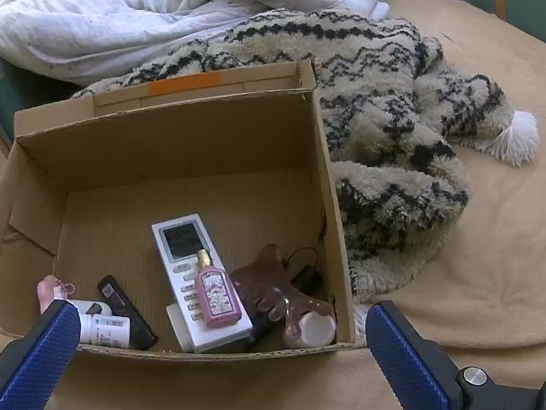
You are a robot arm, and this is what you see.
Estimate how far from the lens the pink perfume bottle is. 22.5 cm
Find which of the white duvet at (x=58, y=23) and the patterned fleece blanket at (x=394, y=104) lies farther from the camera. the white duvet
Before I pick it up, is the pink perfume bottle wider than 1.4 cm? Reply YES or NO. YES
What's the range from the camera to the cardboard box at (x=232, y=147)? 30.9 cm
